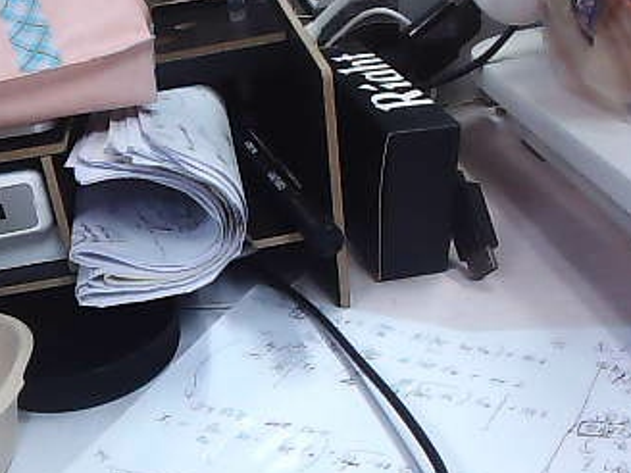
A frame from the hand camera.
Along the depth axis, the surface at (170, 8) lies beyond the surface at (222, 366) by 0.144 m.
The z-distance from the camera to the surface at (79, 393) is 0.373 m.
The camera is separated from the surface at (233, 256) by 0.380 m.
